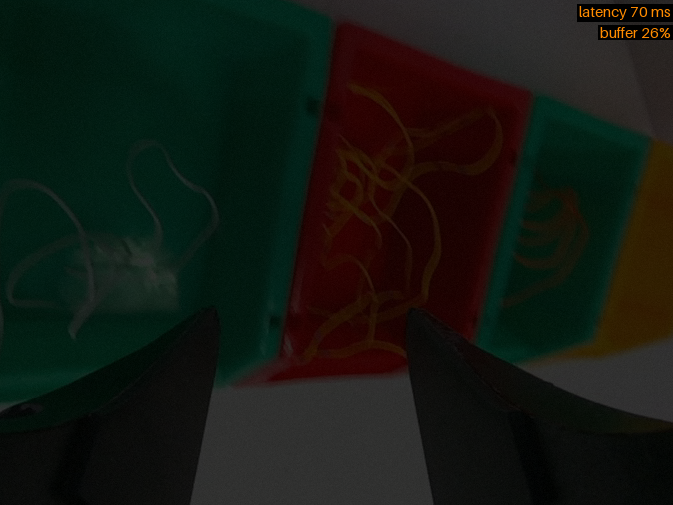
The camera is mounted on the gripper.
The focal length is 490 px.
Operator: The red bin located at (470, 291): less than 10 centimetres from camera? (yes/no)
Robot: no
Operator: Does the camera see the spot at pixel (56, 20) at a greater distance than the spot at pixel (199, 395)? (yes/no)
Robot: yes
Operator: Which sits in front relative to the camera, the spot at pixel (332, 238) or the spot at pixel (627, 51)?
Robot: the spot at pixel (332, 238)
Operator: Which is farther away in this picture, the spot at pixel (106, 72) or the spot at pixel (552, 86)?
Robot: the spot at pixel (552, 86)
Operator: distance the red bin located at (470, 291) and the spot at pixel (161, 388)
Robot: approximately 21 centimetres
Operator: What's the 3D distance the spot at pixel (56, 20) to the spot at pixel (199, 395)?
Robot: approximately 16 centimetres
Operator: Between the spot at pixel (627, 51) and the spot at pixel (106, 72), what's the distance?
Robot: approximately 40 centimetres
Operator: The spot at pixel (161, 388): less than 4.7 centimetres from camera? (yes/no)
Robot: no
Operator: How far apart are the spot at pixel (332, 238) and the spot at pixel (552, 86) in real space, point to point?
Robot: approximately 22 centimetres
